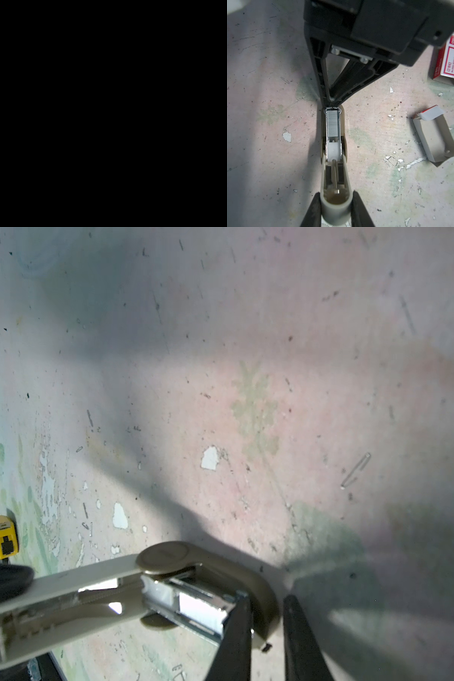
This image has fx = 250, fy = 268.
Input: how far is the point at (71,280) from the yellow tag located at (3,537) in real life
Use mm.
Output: 367
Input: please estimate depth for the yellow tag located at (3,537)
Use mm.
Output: 405
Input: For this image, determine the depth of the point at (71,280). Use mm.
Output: 194
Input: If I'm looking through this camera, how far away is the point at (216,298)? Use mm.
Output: 104
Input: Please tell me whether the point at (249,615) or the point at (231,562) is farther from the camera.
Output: point at (231,562)
